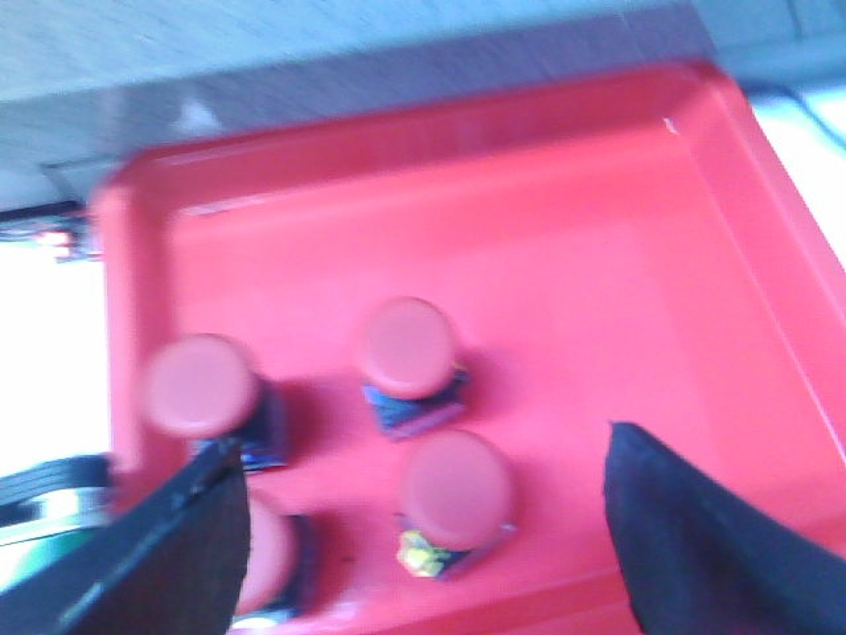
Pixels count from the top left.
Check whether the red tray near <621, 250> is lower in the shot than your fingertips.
no

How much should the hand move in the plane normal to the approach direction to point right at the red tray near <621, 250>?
0.104 metres right and 0.022 metres down

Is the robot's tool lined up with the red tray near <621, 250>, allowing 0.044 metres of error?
no

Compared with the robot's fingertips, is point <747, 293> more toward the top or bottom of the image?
top

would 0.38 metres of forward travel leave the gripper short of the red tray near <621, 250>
no

